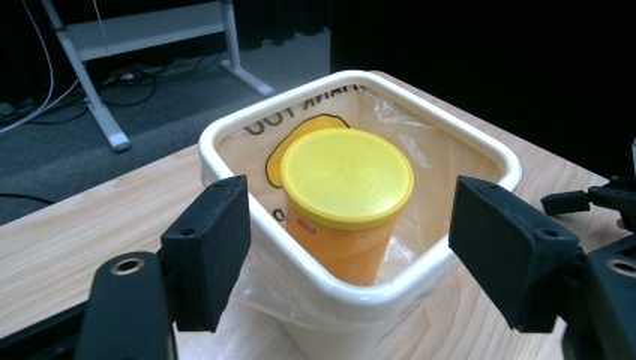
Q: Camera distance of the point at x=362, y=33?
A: 99.6 centimetres
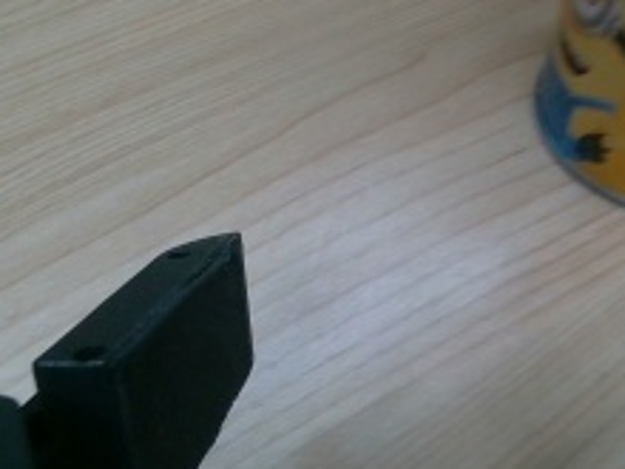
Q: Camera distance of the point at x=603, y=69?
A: 12.4 centimetres
